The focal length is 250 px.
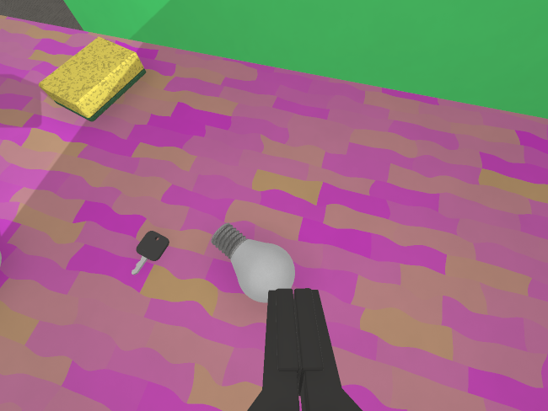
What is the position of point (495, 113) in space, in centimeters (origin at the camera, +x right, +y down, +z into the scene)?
(28.9, -12.0, 33.1)

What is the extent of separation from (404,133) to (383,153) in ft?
0.143

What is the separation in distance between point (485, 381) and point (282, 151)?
0.290 meters

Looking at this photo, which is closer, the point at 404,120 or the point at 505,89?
the point at 404,120

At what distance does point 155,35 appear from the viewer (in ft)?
1.815

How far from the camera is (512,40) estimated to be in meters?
0.388

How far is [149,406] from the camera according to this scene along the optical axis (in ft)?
0.682

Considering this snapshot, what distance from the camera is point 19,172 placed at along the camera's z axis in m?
0.300

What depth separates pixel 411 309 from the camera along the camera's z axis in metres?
0.236

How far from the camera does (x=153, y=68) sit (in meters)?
0.370

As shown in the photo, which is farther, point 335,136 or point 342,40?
point 342,40

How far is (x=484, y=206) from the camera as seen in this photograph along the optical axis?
0.912 feet

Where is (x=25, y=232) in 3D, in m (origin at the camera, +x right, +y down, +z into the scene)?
(-0.264, 0.028, 0.270)

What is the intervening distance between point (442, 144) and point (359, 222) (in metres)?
0.154

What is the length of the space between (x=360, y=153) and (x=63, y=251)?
0.343m

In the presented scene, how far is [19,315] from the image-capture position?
237 millimetres

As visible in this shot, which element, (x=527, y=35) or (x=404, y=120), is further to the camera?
(x=527, y=35)
